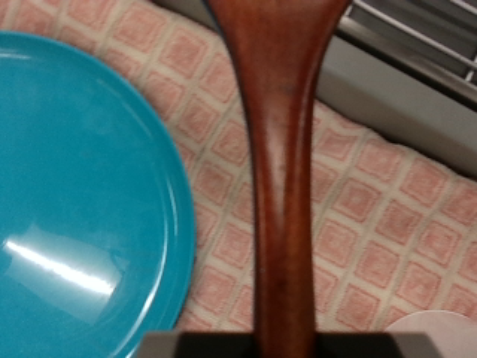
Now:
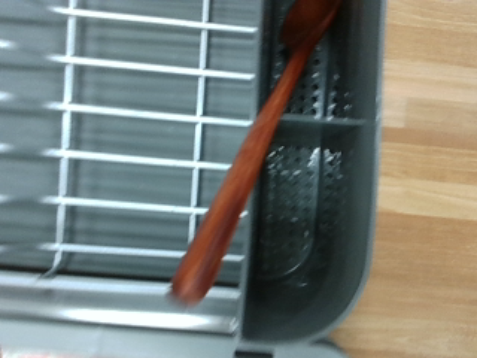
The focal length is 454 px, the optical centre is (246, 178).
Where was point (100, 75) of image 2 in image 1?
out of view
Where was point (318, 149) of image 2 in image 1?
out of view
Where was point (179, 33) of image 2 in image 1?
out of view
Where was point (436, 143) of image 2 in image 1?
out of view
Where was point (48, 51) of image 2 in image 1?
out of view
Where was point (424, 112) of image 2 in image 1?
out of view
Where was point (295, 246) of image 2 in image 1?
out of view
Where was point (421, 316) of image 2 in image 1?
out of view
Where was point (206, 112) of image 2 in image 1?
out of view
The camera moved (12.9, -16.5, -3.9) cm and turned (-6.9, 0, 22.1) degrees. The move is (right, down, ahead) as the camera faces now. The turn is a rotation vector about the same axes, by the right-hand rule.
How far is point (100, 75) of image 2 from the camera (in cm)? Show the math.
Match in image 1: out of view, so can't triangulate
Estimated depth ≈ 30.9 cm
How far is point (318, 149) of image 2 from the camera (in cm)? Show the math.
Match in image 1: out of view, so can't triangulate
Estimated depth ≈ 29.7 cm
